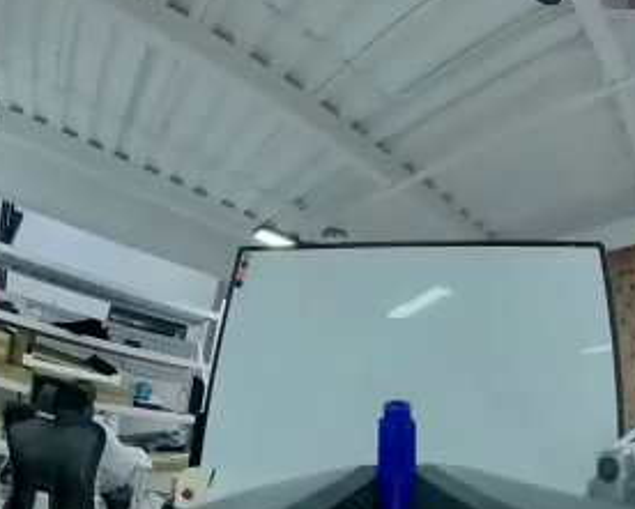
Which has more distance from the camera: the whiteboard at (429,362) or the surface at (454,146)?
Measured from the camera, the farther of the surface at (454,146) and the whiteboard at (429,362) is the surface at (454,146).

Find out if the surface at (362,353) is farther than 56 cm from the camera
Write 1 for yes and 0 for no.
1

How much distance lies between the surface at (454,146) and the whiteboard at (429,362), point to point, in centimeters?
The distance of the surface at (454,146) from the whiteboard at (429,362) is about 169.8 cm.

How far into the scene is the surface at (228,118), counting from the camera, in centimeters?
The surface at (228,118) appears at a camera distance of 222.2 cm.

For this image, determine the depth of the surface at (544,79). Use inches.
Measured from the camera, the surface at (544,79) is 58.4 in away.

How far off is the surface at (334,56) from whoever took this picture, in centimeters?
The estimated depth of the surface at (334,56) from the camera is 170.0 cm.

